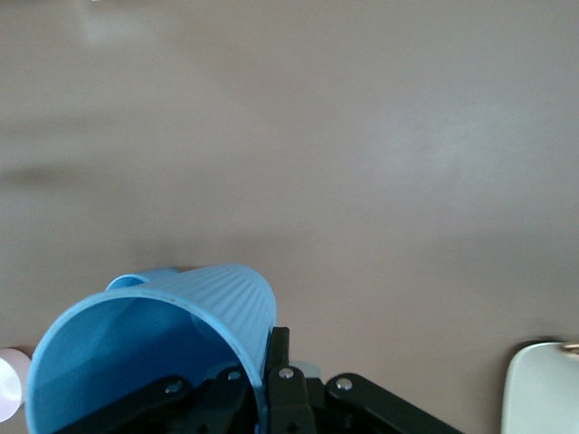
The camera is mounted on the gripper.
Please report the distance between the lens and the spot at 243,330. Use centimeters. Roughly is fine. 13 centimeters or so.
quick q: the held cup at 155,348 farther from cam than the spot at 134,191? no
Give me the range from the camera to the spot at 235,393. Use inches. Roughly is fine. Looks like 4 inches.
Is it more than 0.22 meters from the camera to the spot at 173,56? yes
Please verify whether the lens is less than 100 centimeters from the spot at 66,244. yes
